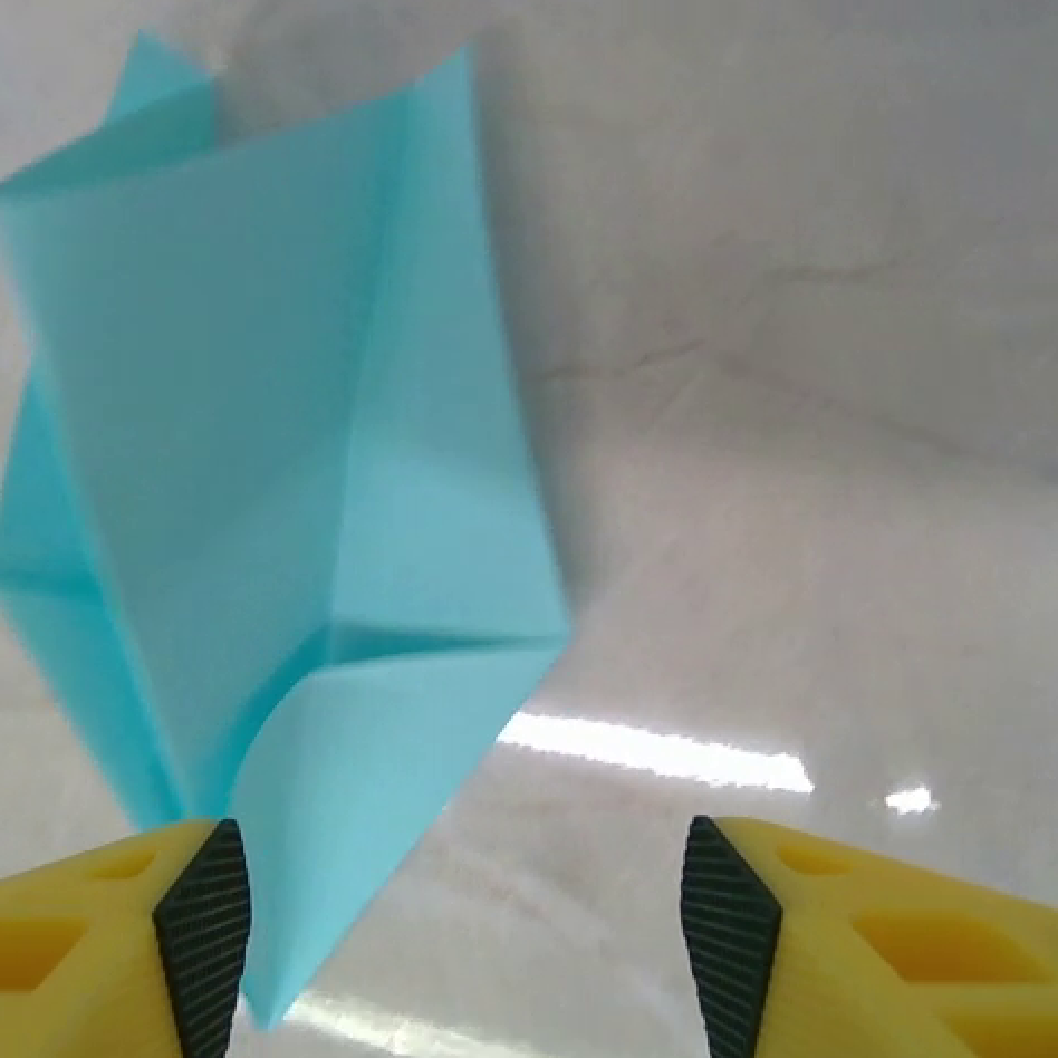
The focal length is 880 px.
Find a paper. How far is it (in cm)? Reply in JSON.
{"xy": [273, 572], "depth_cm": 15.9}
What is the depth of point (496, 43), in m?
0.145
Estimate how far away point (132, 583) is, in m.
0.131
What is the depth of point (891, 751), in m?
0.153
